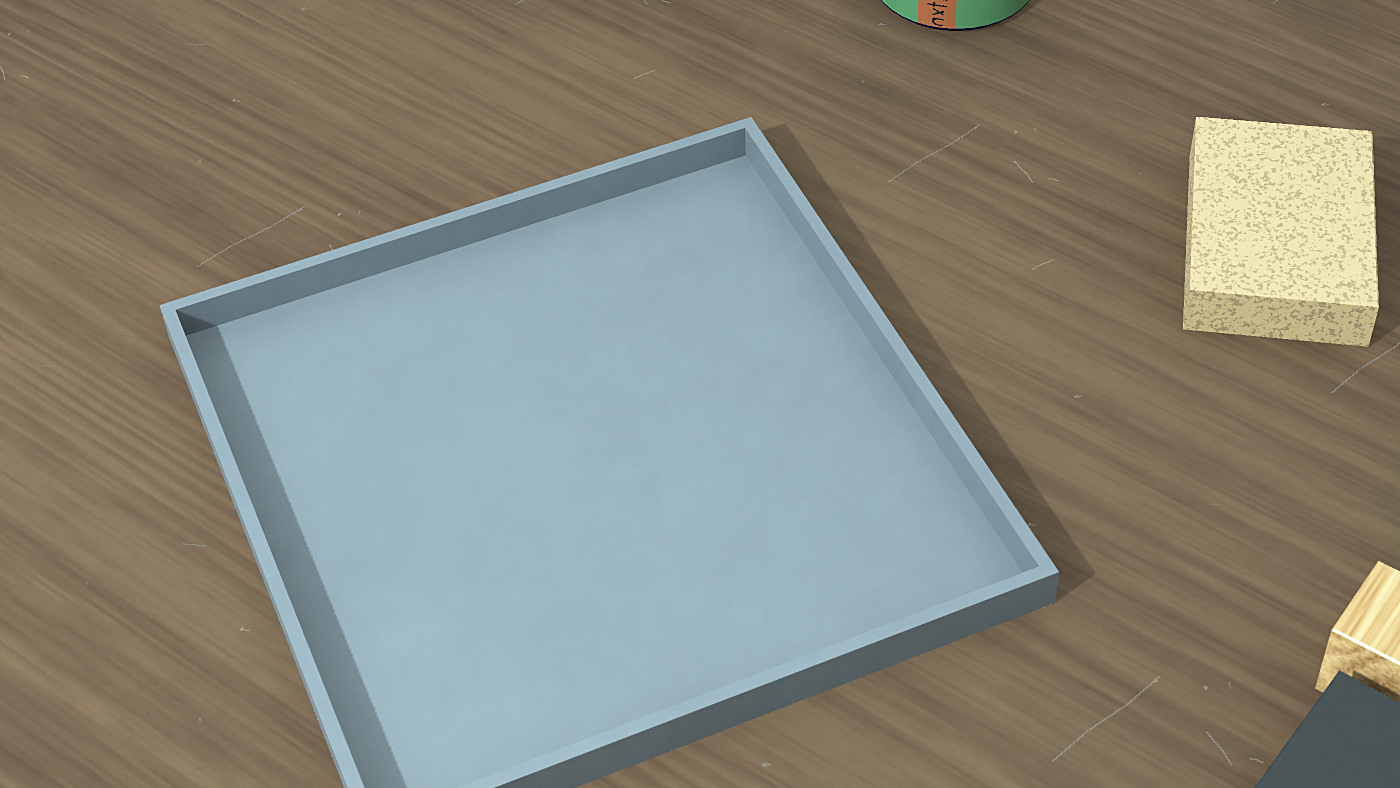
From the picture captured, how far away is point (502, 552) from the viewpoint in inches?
38.72

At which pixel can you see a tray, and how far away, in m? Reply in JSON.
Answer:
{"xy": [593, 472], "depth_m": 1.011}

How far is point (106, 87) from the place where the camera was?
3.910 ft

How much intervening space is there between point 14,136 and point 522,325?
29.4cm

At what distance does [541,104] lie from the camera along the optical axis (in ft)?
3.846

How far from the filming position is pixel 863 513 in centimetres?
99.1

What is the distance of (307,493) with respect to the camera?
1.008 meters

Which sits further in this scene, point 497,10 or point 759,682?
point 497,10

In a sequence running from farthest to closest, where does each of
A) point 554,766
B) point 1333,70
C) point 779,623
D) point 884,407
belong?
point 1333,70
point 884,407
point 779,623
point 554,766

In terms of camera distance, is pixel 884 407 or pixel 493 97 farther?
pixel 493 97

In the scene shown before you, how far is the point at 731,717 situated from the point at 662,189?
0.304m

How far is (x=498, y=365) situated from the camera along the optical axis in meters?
1.053

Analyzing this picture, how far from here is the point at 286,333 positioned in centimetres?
107.1

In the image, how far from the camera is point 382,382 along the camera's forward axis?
3.441 ft

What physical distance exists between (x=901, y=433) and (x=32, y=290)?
410 millimetres

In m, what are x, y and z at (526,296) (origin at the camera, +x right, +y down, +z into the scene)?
(-0.079, -0.045, 1.081)

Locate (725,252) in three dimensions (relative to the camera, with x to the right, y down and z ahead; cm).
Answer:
(1.2, -6.6, 109.5)

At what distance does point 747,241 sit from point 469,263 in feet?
0.425
